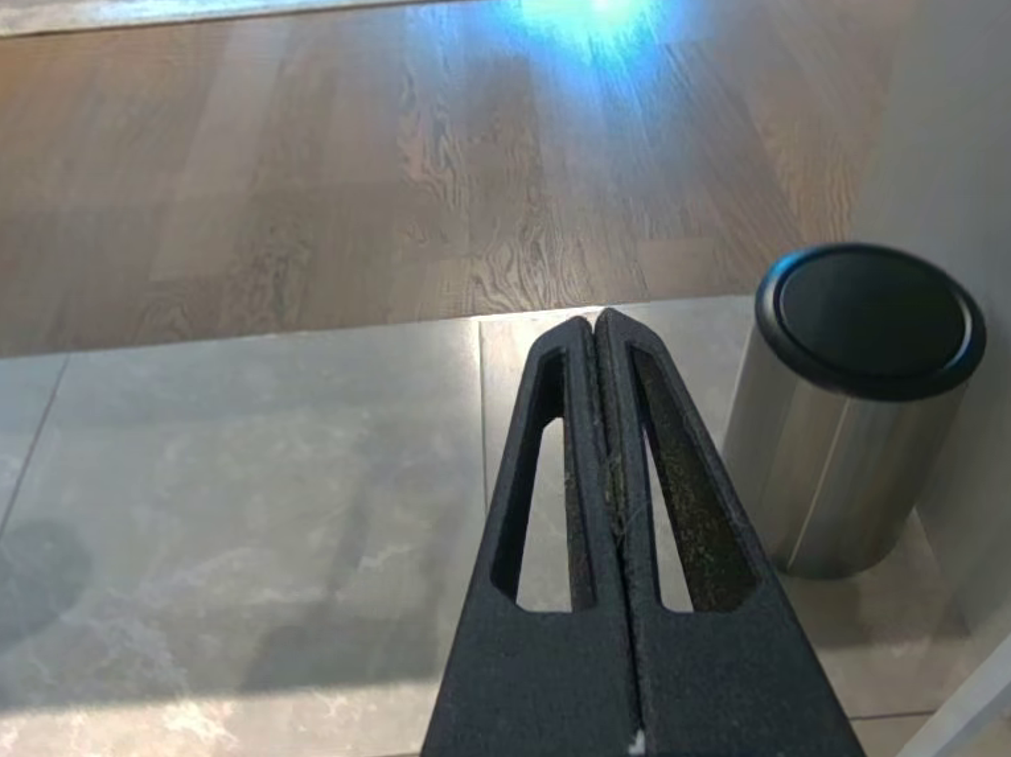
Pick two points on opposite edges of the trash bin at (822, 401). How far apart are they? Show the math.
Physical span ≈ 19.4 cm
Edge pixels: (743, 366), (936, 452)
Span in the image = √((936 - 743)² + (452 - 366)²) = 211 px
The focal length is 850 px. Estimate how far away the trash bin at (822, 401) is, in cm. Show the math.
Distance = focal length × physical span / span in the image = 850 × 19.4 / 211 = 78.2 cm
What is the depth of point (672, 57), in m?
1.647
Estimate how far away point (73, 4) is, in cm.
192.5
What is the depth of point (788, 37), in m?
1.679
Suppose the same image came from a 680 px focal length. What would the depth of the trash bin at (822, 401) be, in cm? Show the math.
Distance = focal length × physical span / span in the image = 680 × 19.4 / 211 = 62.5 cm
